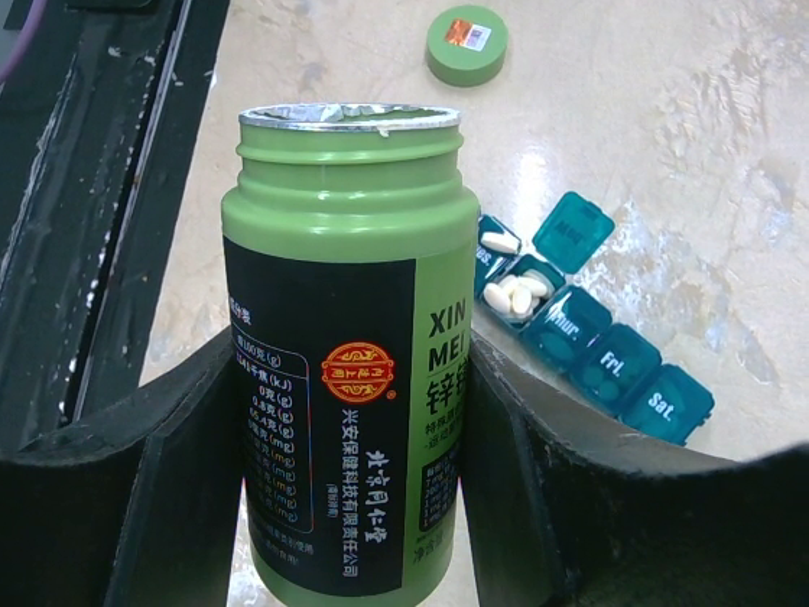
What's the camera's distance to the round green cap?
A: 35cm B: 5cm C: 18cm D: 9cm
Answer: A
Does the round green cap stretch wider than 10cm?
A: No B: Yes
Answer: A
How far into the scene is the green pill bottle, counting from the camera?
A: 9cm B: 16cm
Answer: A
